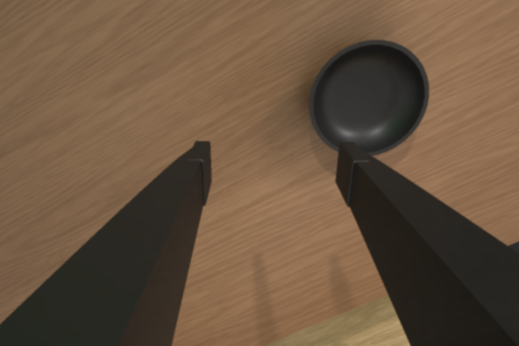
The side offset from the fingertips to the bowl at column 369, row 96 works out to 74 mm right.
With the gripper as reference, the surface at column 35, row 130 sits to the left.
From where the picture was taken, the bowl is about 230 mm away.
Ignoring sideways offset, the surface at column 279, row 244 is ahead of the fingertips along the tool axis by 99 mm.
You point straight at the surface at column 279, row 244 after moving 14 mm right and 125 mm down.
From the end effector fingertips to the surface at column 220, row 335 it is 255 mm.
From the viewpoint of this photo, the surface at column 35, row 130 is 241 mm away.
